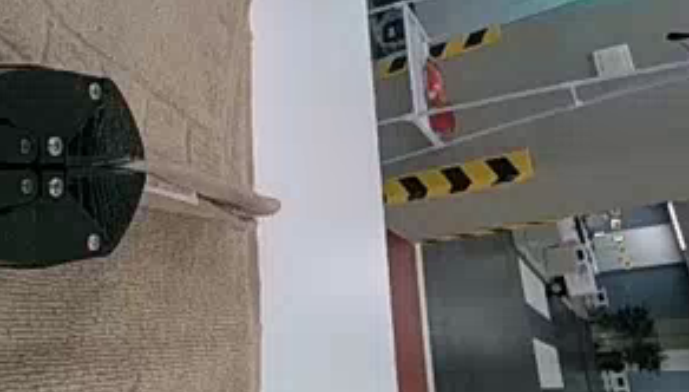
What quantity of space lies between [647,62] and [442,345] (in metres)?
2.036

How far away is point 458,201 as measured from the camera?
2332 millimetres

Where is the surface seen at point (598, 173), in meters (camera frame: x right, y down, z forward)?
(1.011, -0.093, 2.099)

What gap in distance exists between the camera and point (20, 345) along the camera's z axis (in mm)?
171

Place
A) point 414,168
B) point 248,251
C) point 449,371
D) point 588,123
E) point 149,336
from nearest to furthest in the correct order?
1. point 149,336
2. point 248,251
3. point 588,123
4. point 414,168
5. point 449,371

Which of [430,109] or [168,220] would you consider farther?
[430,109]

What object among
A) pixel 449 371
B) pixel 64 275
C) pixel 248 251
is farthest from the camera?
pixel 449 371

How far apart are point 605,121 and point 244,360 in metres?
1.989

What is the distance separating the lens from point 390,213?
244.7 cm

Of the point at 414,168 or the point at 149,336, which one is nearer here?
the point at 149,336

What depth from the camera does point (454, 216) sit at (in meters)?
2.532

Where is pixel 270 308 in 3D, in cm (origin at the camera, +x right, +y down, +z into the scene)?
(-4.6, 6.8, 31.8)

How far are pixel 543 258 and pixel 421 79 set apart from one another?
6.386 metres

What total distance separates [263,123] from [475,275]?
4.258 m

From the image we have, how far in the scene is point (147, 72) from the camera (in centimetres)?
24.3

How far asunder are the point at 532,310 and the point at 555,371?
1190mm

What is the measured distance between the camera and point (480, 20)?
230.9 cm

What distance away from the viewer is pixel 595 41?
2040 mm

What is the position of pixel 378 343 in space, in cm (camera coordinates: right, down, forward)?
(2.8, 12.3, 44.2)

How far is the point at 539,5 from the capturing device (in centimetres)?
220.0

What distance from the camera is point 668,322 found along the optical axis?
37.662ft

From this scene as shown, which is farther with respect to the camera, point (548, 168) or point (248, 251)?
point (548, 168)

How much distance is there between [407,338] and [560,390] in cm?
515.2
